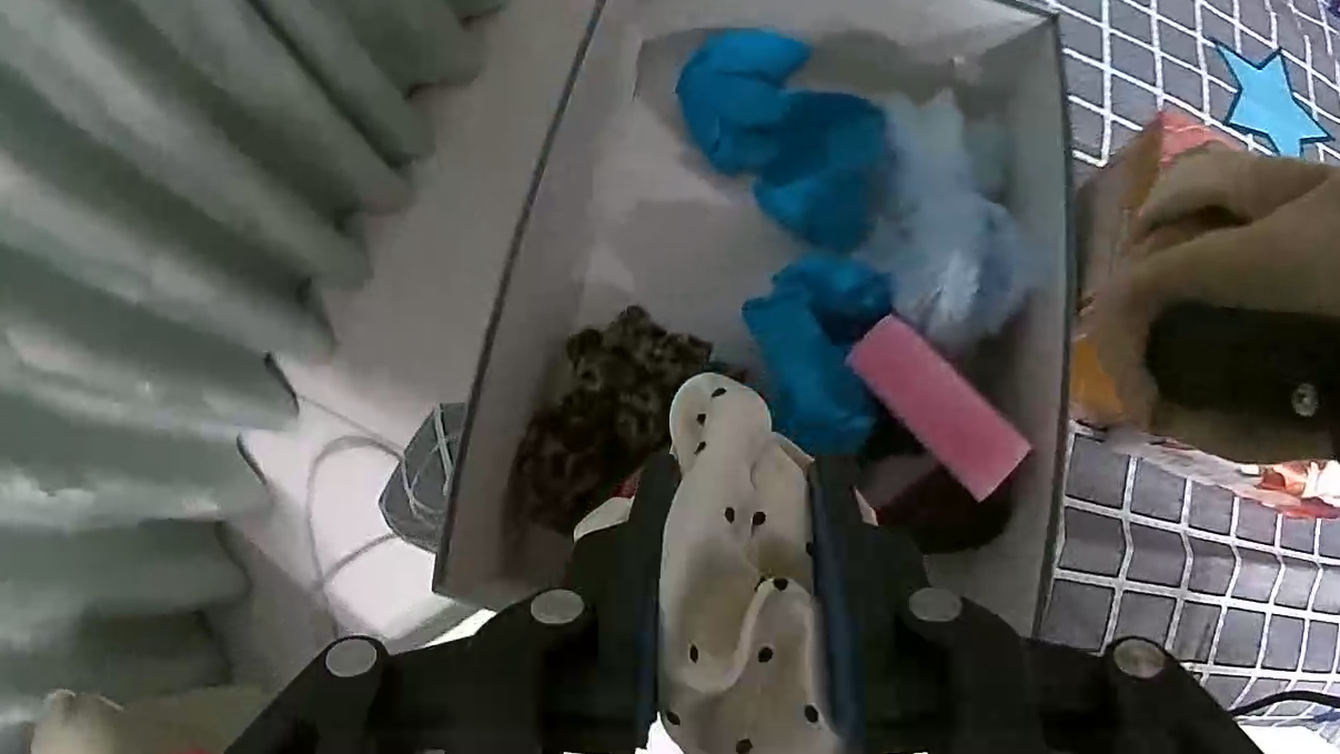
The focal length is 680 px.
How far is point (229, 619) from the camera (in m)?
0.723
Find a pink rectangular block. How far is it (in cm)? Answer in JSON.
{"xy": [909, 378], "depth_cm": 22.4}
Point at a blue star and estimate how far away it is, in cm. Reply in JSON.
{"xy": [1267, 107], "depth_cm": 37.7}
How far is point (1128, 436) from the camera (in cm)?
28.9
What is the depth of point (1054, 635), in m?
0.273
